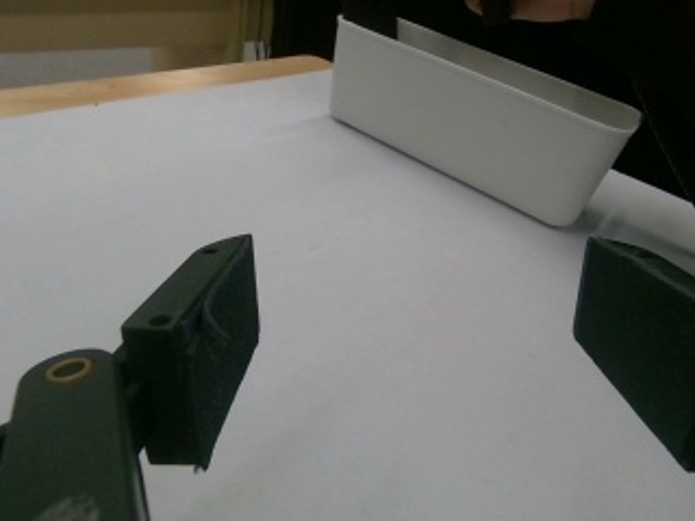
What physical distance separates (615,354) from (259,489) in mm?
143

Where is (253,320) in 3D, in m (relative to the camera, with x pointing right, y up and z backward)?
(-0.019, -0.012, -0.099)

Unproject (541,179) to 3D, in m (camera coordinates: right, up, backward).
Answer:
(0.158, 0.066, -0.375)

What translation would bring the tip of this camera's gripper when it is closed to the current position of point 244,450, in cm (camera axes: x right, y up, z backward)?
(-5.6, -7.5, -8.1)

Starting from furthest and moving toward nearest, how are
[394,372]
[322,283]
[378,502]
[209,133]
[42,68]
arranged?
1. [42,68]
2. [209,133]
3. [322,283]
4. [394,372]
5. [378,502]

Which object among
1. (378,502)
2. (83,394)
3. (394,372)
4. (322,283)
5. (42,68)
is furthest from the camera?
(42,68)

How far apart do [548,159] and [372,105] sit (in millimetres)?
170

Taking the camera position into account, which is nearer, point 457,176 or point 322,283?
point 322,283

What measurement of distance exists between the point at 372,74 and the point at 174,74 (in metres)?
0.26

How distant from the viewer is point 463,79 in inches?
14.93

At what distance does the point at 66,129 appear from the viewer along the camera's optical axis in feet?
1.20

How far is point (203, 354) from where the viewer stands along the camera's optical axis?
0.07 meters

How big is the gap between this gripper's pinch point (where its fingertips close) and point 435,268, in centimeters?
20.9

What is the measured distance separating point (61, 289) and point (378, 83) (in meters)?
0.31

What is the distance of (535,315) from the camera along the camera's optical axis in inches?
11.67

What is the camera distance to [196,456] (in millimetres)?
73

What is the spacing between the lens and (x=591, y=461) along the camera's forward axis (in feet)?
0.71

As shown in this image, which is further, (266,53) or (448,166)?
(266,53)

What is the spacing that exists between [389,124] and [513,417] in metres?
0.30

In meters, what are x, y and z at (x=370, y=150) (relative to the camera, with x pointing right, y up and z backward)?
(0.022, 0.102, -0.441)

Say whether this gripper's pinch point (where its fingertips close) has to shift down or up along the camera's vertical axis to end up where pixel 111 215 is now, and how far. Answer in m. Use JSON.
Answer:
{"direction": "up", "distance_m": 0.029}

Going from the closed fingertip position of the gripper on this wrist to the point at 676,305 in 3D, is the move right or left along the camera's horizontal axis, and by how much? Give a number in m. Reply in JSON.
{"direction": "right", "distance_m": 0.039}

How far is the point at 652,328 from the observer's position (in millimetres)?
79

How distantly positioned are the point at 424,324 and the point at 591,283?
177 mm

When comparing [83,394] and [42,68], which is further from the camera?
[42,68]

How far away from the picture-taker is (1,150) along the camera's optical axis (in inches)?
12.84

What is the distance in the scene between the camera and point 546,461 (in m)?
0.21
